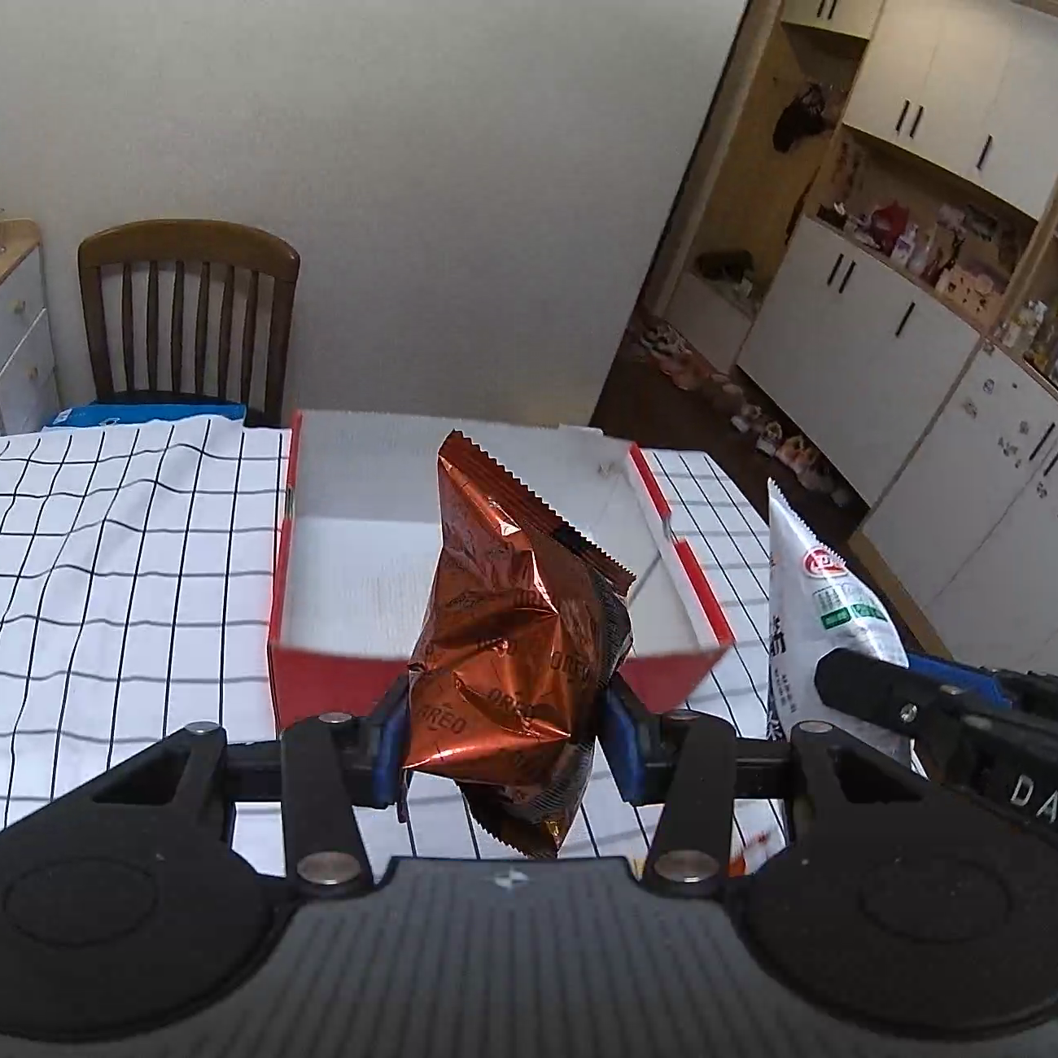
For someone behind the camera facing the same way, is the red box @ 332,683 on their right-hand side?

no

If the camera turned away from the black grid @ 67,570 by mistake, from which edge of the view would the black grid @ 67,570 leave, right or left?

left

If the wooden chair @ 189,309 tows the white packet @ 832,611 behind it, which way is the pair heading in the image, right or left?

left

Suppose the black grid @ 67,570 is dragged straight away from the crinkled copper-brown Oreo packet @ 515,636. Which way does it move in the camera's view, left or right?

left

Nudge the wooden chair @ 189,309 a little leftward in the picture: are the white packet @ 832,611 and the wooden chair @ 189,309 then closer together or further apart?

further apart

